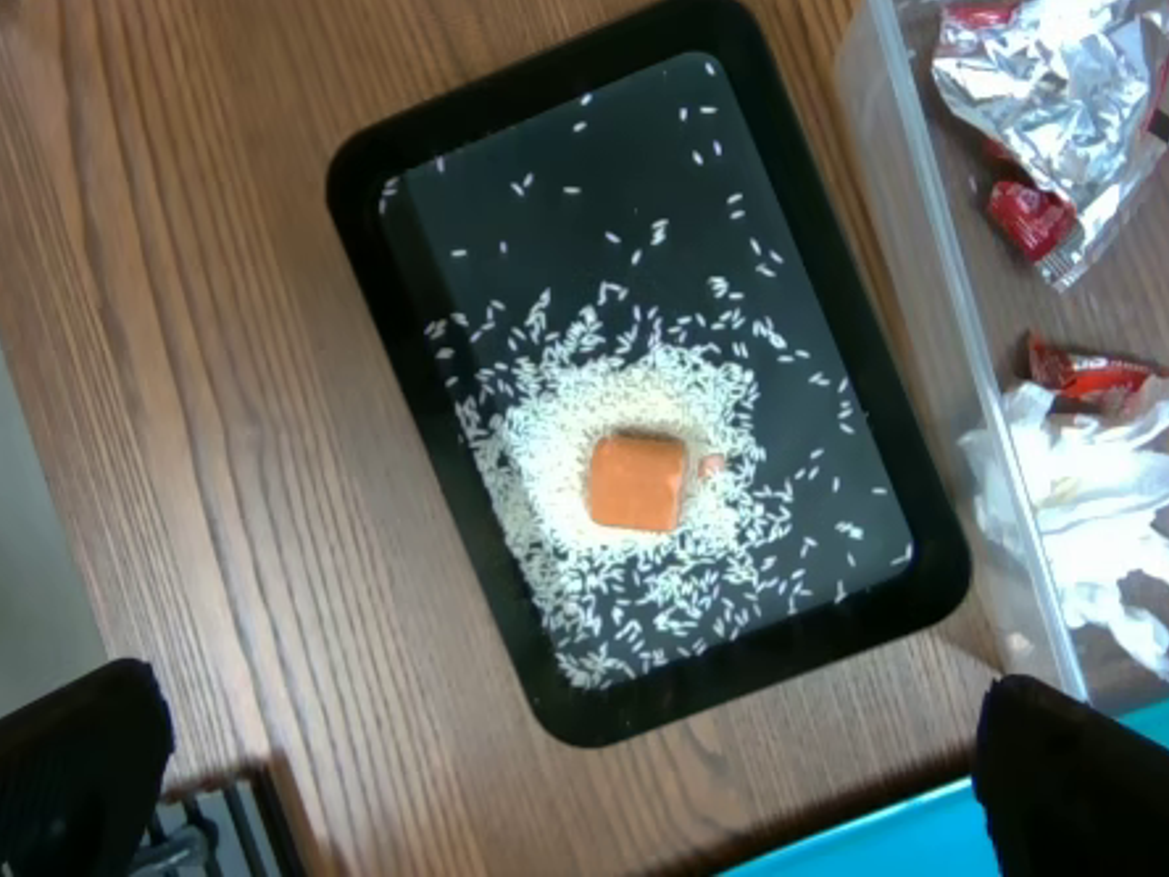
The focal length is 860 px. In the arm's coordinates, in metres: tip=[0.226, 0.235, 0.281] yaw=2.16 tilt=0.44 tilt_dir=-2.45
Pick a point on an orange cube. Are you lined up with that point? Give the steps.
Orange cube: at (635, 480)
Where the gripper would land: (599, 476)
Error right in the image ≈ 0.015 m
Error up in the image ≈ -0.001 m
Image right, in the arm's axes = (cos(yaw), sin(yaw)) = (cos(2.16), sin(2.16)) = (-0.556, 0.831)
Image up, in the arm's axes = (-sin(yaw), cos(yaw)) = (-0.831, -0.556)
Move = error right * image right + error up * image up = 0.015 * (-0.556, 0.831) + (-0.001) * (-0.831, -0.556) = (-0.008, 0.013) m
Goal = tip + move = (0.226, 0.235) + (-0.008, 0.013) = (0.218, 0.248) m
Distance to move = sqrt((-0.008)^2 + 0.013^2) = 0.015 m
Lined up (within 0.02 m)? 0.015 < 0.02, so yes
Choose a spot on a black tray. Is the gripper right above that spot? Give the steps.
Black tray: at (517, 219)
Where the gripper would land: (599, 476)
Error right in the image ≈ -0.038 m
Error up in the image ≈ 0.111 m
Image right, in the arm's axes = (cos(yaw), sin(yaw)) = (cos(2.16), sin(2.16)) = (-0.556, 0.831)
Image up, in the arm's axes = (-sin(yaw), cos(yaw)) = (-0.831, -0.556)
Move = error right * image right + error up * image up = -0.038 * (-0.556, 0.831) + 0.111 * (-0.831, -0.556) = (-0.071, -0.093) m
Goal = tip + move = (0.226, 0.235) + (-0.071, -0.093) = (0.155, 0.142) m
Distance to move = sqrt((-0.071)^2 + (-0.093)^2) = 0.117 m
Lined up (within 0.02 m)? 0.117 >= 0.02, so no
